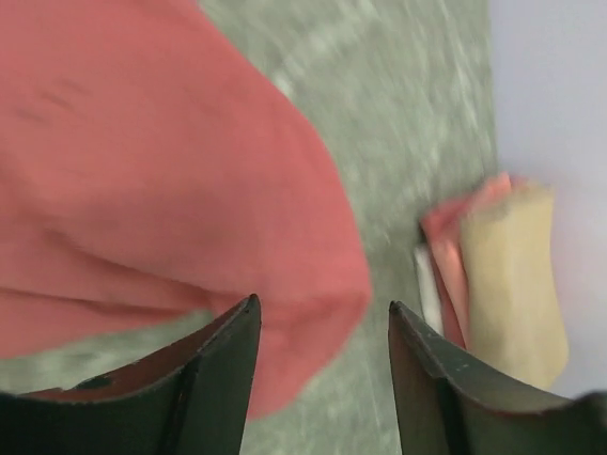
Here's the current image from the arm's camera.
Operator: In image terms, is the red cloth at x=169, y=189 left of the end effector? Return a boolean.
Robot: True
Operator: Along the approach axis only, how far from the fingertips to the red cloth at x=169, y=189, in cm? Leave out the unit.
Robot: 10.9
